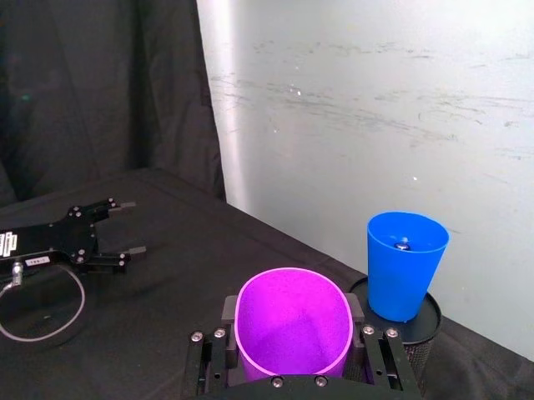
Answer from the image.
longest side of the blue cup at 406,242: 9.3 cm.
